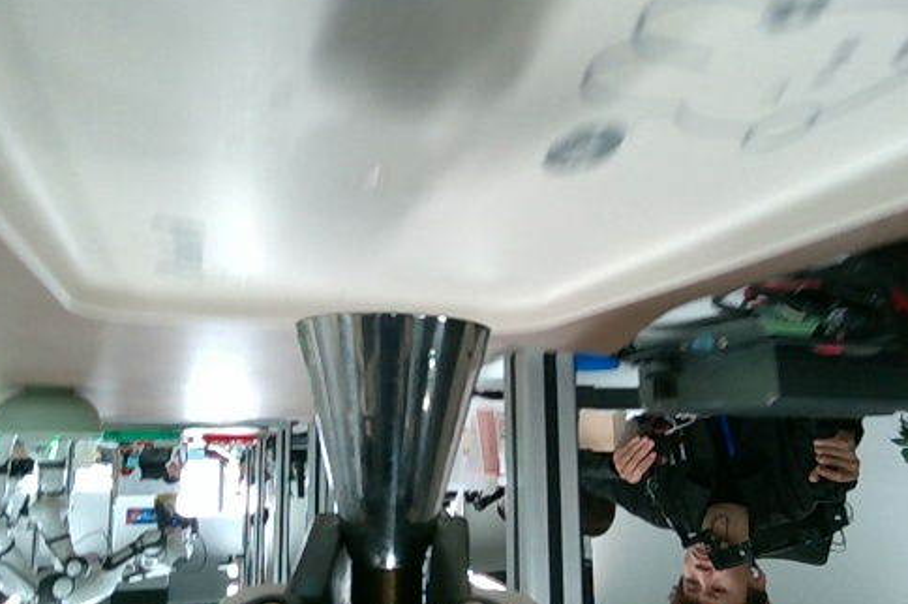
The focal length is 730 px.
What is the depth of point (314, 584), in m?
0.129
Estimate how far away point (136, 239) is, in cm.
25.2
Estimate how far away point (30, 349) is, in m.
0.525
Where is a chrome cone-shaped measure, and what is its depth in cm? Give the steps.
Pixel: (393, 376)
Edge pixels: (393, 316), (393, 569)
Span in pixels = 569 - 316 = 253 px
True span ≈ 4.7 cm
Depth = focal length · true span / span in pixels = 730 · 4.7 / 253 = 13.6 cm
